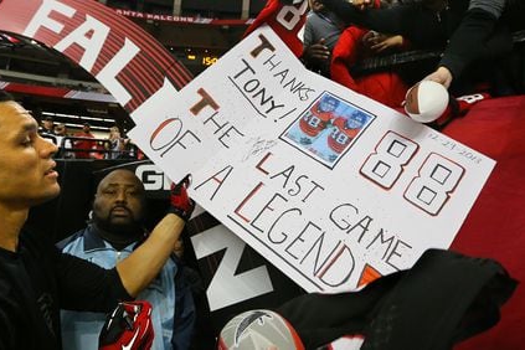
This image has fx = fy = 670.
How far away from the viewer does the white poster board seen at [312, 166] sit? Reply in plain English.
The camera is 1.36 m from the white poster board seen at [312, 166].
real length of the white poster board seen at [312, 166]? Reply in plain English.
Probably 0.68 m.
